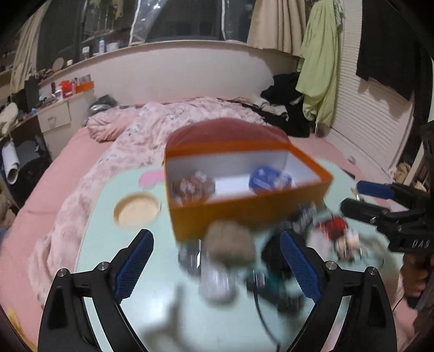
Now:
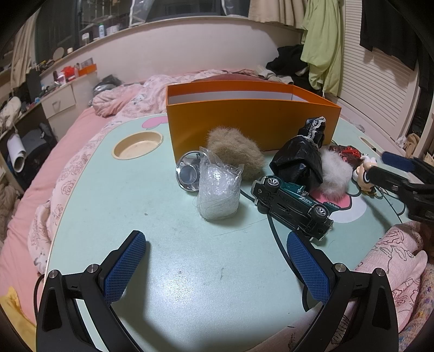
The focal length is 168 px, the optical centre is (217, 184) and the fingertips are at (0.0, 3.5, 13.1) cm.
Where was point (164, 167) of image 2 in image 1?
[165, 243]
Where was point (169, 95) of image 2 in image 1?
[168, 158]
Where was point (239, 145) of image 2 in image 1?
[235, 246]
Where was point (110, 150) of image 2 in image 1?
[110, 214]
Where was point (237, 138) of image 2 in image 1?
[233, 239]
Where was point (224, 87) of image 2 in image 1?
[221, 151]
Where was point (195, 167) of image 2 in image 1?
[195, 255]
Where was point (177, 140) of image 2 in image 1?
[177, 229]
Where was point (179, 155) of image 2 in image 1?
[179, 240]
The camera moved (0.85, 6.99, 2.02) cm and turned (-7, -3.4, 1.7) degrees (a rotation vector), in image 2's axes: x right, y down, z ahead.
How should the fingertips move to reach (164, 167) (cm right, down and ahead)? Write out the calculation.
In image 1: (165, 243)
Lens distortion: too large to triangulate
Depth ≈ 17.5 cm
Right of the camera ≈ -5.7 cm
Down from the camera ≈ -1.9 cm
From the fingertips = (right, down, depth) − fingertips = (-5.7, -1.9, 17.5) − (0.0, 3.5, 13.1) = (-5.7, -5.4, 4.4) cm
Is that point where the fingertips would close? no
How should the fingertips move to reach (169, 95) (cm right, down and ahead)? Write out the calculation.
In image 1: (168, 158)
Lens distortion: too large to triangulate
Depth ≈ 22.6 cm
Right of the camera ≈ -7.3 cm
Down from the camera ≈ -13.7 cm
From the fingertips = (right, down, depth) − fingertips = (-7.3, -13.7, 22.6) − (0.0, 3.5, 13.1) = (-7.3, -17.2, 9.5) cm
Is that point where the fingertips would close? no
